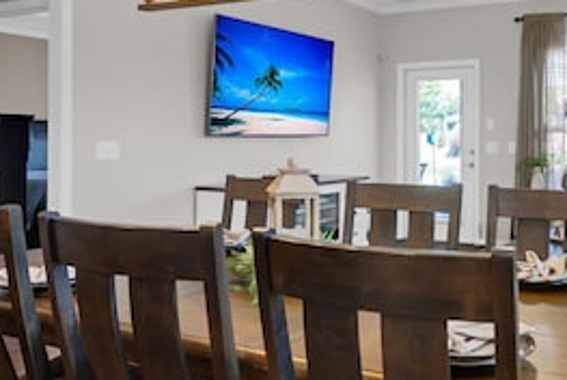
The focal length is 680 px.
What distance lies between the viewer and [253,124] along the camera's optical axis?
5.50 m

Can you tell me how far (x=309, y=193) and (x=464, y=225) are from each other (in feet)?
17.5

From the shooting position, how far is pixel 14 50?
6.84m

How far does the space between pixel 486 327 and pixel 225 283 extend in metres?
0.57

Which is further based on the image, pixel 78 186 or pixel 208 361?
pixel 78 186

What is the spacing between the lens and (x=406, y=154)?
7.44m

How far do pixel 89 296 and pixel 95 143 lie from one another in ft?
9.82

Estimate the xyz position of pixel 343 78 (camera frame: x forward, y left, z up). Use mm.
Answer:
(6876, -627, 1133)

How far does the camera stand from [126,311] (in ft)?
5.97

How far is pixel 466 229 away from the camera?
278 inches

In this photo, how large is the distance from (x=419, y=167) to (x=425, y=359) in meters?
6.50

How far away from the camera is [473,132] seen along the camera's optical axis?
6920mm

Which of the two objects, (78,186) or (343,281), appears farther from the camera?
(78,186)

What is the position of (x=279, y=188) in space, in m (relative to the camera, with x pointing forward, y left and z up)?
(2.06, 0.00, 0.01)

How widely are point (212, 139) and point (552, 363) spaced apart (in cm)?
410

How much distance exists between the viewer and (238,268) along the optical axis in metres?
2.08

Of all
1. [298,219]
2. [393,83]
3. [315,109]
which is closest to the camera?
[298,219]

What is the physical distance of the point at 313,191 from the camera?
6.66 ft

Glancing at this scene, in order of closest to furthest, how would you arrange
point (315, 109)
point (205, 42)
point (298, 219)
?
1. point (298, 219)
2. point (205, 42)
3. point (315, 109)

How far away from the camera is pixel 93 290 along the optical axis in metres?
1.48

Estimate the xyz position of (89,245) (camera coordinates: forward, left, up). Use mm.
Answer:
(1447, 373, -103)

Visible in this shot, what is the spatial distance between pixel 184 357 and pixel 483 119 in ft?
19.4
